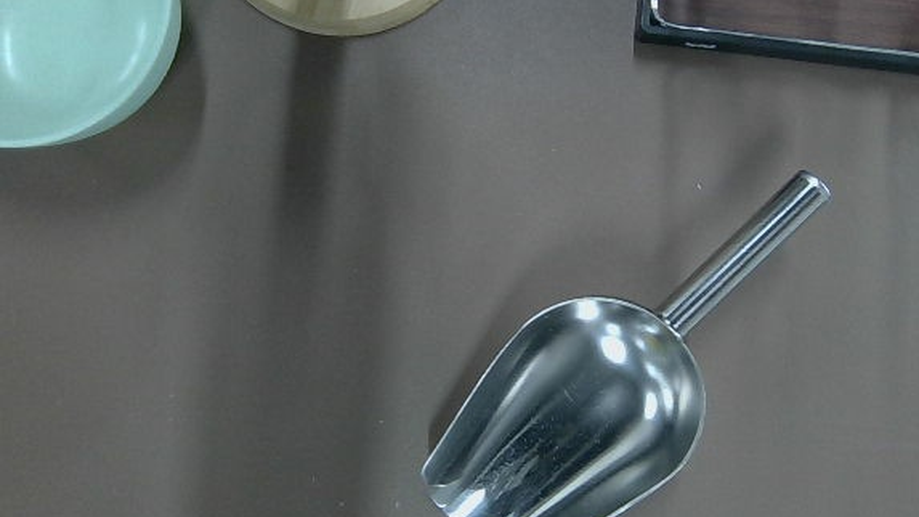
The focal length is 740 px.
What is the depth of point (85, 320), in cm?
37.3
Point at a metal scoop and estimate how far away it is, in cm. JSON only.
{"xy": [579, 429], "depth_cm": 36.0}
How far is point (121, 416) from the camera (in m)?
0.37
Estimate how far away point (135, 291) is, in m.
0.38
